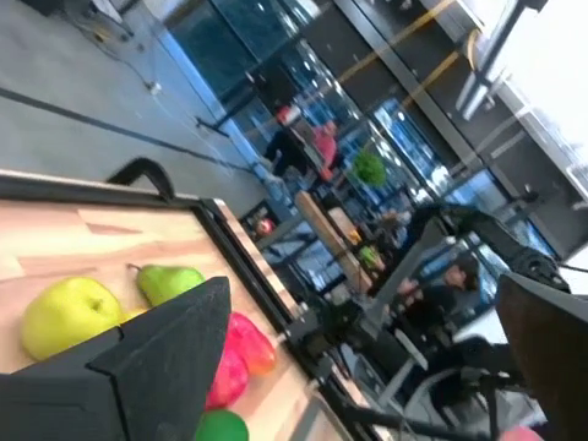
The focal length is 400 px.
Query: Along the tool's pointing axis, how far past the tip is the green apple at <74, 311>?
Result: 19.4 cm
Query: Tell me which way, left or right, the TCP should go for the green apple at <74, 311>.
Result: left
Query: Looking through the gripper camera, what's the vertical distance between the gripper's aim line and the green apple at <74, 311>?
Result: down by 13.0 cm
